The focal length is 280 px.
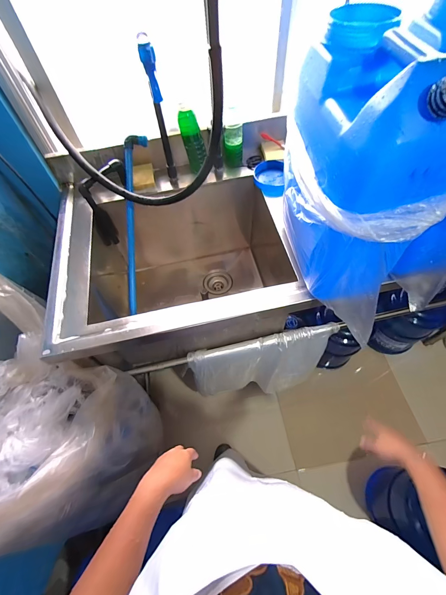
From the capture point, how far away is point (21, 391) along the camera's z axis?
0.67 metres

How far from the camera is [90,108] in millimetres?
875

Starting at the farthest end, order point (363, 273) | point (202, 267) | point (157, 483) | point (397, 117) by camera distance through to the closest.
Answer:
point (202, 267)
point (363, 273)
point (157, 483)
point (397, 117)

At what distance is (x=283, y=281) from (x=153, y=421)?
649 mm

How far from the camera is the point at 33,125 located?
792mm

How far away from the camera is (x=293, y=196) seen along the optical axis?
1.757 ft

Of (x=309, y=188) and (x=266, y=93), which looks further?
(x=266, y=93)

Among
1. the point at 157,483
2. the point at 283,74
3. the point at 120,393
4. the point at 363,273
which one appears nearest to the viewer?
the point at 157,483

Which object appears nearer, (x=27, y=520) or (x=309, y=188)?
(x=309, y=188)

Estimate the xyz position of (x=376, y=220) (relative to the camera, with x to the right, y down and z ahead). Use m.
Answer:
(0.224, -0.113, 0.405)

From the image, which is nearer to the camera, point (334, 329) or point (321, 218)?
point (321, 218)

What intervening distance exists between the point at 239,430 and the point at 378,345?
2.593 feet

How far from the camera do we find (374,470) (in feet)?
3.71

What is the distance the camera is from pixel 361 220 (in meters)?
0.41

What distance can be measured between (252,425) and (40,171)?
1271 millimetres

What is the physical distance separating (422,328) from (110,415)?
4.195 feet

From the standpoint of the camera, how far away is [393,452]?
506mm

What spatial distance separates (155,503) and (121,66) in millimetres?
1122

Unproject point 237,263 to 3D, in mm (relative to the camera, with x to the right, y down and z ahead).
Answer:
(62, -142, 1140)

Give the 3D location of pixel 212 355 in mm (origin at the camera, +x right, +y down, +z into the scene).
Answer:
(-34, 187, 889)

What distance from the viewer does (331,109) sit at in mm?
415

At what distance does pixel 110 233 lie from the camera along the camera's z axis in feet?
3.02

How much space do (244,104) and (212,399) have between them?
1.24m
